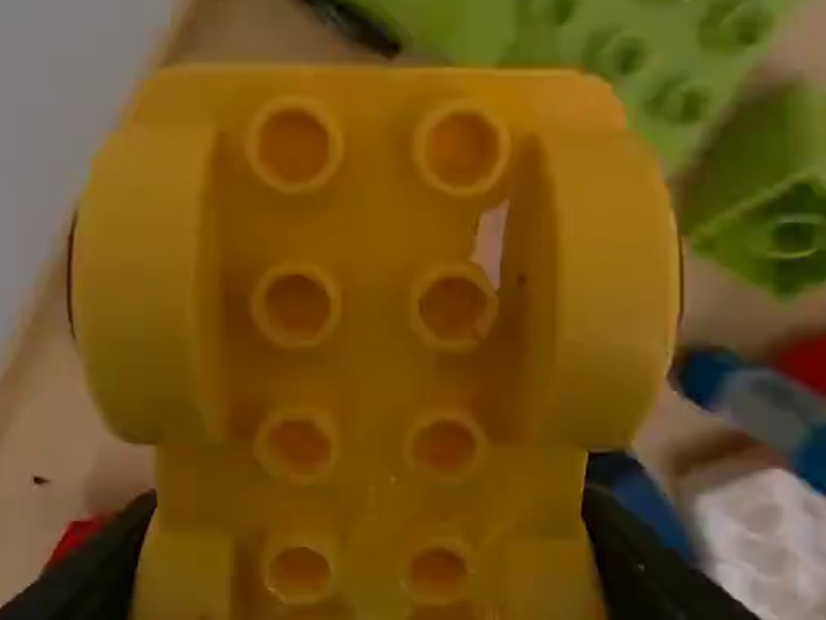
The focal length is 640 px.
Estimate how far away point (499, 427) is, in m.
0.07
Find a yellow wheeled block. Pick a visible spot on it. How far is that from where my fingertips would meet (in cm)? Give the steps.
Where the fingertips would meet: pixel (369, 523), depth ≈ 9.5 cm
Yellow wheeled block: pixel (375, 294), depth ≈ 7.0 cm
Forward = object depth − fingertip depth = 7.0 − 9.5 = -2.5 cm
Right of the fingertips ≈ 0.1 cm
Down from the fingertips ≈ -3.4 cm
Distance = √(forward² + right² + down²) = √((-2.5)² + 0.1² + (-3.4)²) = 4.2 cm
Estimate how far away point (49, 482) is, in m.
0.17
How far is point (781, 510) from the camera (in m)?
0.17
